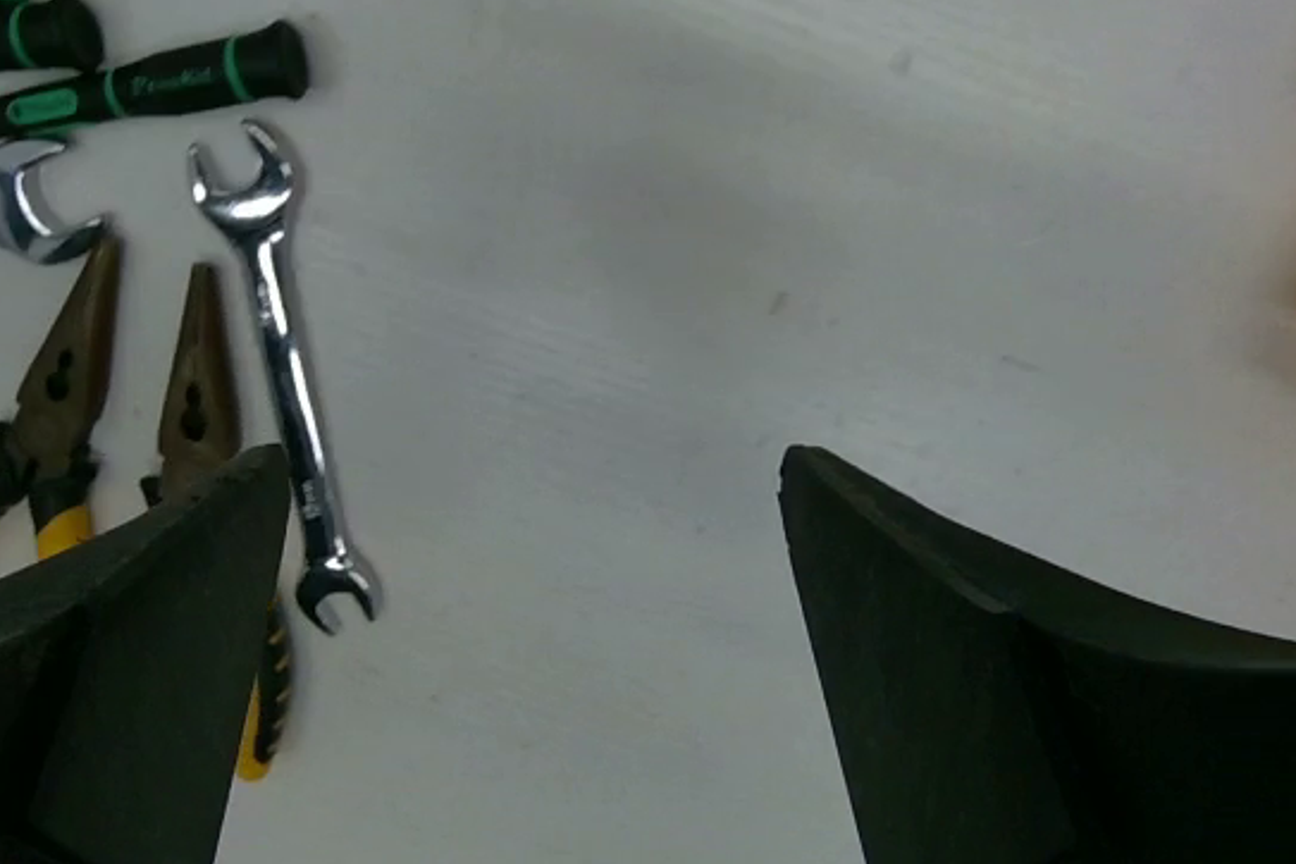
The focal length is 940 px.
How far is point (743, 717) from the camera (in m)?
0.277
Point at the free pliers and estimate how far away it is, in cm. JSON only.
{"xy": [196, 423], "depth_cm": 26.3}
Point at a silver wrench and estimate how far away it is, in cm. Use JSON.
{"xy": [244, 213], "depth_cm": 24.7}
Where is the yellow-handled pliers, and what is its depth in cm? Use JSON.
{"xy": [39, 464], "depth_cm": 26.8}
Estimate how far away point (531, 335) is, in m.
0.251
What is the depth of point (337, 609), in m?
0.282
